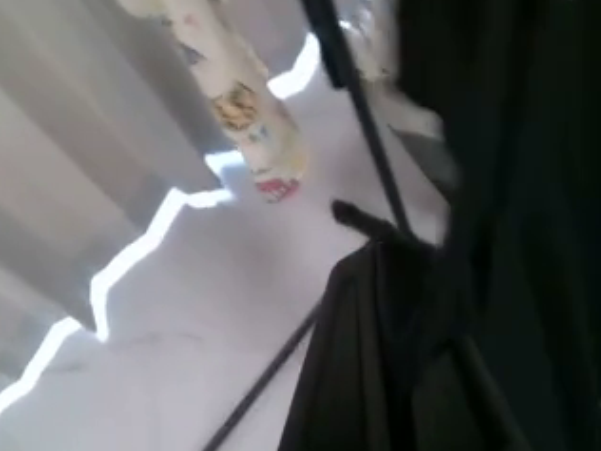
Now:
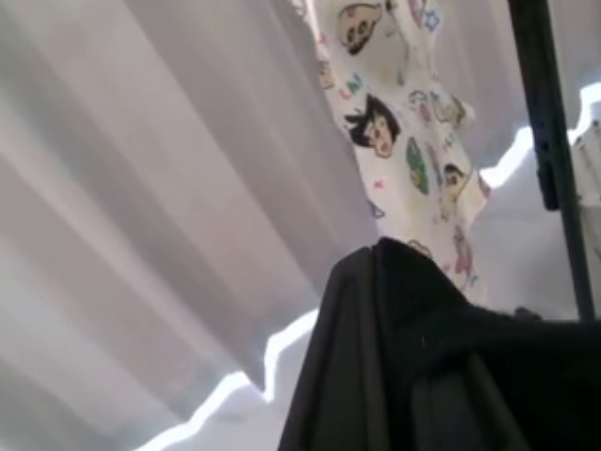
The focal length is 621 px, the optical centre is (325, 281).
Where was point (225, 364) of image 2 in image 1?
[48, 311]
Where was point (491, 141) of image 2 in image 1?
[283, 44]
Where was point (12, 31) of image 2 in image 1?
out of view
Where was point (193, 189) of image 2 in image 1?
out of view
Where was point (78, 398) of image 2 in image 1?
out of view
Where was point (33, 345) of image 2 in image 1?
out of view
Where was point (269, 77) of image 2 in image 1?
out of view
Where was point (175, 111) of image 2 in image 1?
out of view
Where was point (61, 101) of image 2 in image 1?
out of view
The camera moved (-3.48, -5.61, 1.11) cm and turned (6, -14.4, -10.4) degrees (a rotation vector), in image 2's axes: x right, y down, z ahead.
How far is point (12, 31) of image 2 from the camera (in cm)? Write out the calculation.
Same point in image 1: out of view, so can't triangulate
Depth by eye ≈ 91.0 cm
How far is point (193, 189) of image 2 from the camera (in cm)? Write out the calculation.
Same point in image 1: out of view, so can't triangulate
Depth by eye ≈ 121.7 cm
